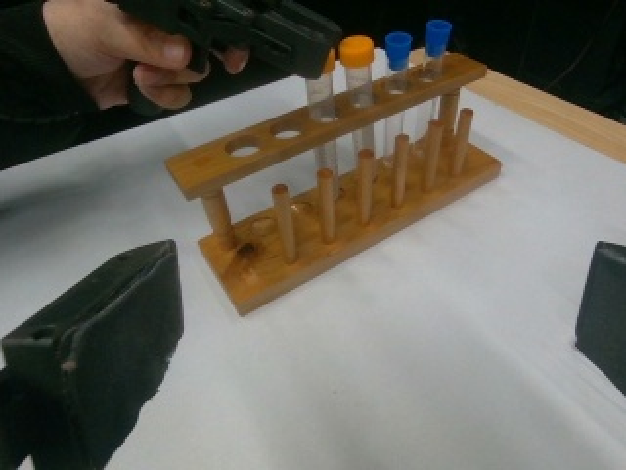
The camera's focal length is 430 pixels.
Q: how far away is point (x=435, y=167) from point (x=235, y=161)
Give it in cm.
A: 14.5 cm.
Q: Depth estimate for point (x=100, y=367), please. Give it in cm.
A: 6.5 cm.
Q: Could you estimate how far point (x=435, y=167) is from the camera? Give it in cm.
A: 30.5 cm.
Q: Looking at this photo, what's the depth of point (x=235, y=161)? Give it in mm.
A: 246 mm.
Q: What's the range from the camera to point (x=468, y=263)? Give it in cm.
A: 28.7 cm.
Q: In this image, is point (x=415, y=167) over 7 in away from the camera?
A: Yes.
